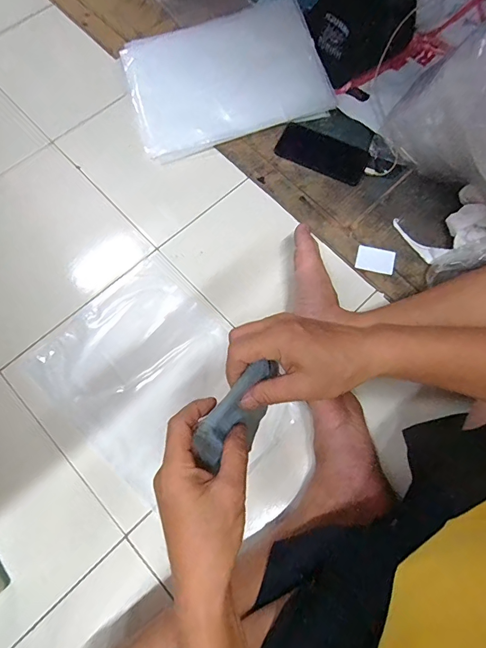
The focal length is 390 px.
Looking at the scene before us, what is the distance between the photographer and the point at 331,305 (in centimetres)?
54.4

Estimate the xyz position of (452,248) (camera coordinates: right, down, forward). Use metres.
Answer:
(0.339, -0.122, 0.635)

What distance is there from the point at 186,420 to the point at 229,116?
2.089ft

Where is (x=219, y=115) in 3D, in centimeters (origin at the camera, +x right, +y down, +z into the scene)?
(-4.4, -39.8, 74.9)

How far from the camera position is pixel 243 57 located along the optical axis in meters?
0.765

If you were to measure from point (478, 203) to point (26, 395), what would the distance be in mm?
759

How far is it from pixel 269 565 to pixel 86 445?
28.9 cm

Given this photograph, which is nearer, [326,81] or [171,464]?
[171,464]

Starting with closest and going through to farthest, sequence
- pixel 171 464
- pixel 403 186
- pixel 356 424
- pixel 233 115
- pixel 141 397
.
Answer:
pixel 171 464
pixel 356 424
pixel 141 397
pixel 403 186
pixel 233 115

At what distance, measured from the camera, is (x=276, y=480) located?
605 mm

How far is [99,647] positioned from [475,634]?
441 millimetres

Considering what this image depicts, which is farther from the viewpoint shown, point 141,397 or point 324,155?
point 324,155

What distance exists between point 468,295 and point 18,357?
638 millimetres

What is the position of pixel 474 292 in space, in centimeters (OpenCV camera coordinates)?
(28.7, -3.9, 48.7)

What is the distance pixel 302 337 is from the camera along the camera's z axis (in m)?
0.315

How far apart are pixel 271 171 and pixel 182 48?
0.319 m

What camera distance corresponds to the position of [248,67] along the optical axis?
2.524 feet

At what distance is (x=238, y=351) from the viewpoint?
1.051 feet

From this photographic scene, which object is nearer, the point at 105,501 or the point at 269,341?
the point at 269,341

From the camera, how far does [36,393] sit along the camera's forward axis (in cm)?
57.9

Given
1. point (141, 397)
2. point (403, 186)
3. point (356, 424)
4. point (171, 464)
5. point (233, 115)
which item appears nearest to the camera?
point (171, 464)

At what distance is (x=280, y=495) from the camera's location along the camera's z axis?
60.0 cm

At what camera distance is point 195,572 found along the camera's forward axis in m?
0.275
